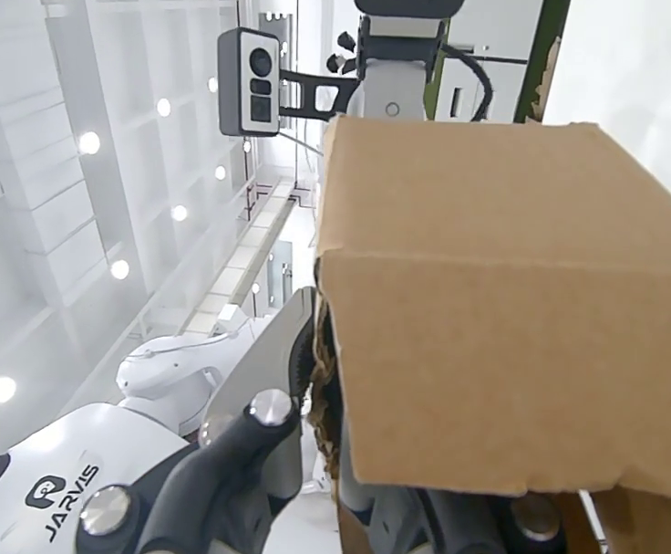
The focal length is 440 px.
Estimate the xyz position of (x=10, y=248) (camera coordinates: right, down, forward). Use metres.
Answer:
(-3.054, -0.270, 3.959)

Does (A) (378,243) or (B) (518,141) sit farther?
(B) (518,141)

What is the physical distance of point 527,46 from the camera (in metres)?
1.126

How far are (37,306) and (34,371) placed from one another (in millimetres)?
644

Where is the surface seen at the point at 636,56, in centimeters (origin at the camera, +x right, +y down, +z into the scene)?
(27.3, -20.2, 37.7)

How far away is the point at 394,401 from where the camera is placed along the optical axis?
0.060 meters

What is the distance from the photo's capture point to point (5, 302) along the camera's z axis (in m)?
3.930

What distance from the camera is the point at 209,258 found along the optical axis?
20.845 ft

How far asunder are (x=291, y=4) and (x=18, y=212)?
462.8 centimetres

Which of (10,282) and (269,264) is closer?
(10,282)

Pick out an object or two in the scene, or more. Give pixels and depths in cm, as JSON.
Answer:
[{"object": "carton wall", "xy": [535, 334], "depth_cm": 6.3}]

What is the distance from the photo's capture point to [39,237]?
405.1 cm

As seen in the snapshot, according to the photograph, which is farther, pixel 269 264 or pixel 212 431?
pixel 269 264

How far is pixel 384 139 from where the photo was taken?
0.111 meters

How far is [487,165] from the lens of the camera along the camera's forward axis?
97mm

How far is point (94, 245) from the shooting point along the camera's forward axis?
183.13 inches

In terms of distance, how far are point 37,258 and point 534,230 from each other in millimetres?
5022
